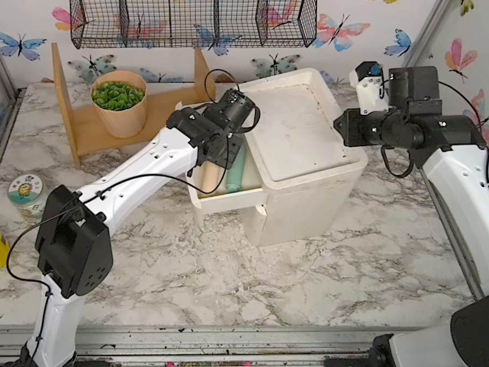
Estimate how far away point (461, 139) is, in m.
0.528
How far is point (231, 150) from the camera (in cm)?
78.1
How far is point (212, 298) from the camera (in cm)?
85.4
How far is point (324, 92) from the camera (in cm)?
85.3
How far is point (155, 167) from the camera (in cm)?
55.5
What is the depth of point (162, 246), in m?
0.925
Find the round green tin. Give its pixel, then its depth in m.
(25, 188), 0.924 m
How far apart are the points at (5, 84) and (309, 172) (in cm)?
91.6
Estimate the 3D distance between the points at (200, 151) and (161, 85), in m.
0.685
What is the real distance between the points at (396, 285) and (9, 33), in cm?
113.9
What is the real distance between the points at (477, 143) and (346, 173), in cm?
23.6
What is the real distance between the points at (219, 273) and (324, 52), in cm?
68.9
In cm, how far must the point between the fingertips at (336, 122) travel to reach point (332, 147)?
5.4
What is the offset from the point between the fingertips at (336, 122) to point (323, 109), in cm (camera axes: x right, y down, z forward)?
-1.0, -2.8, 4.8
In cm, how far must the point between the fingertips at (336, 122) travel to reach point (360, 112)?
10.5
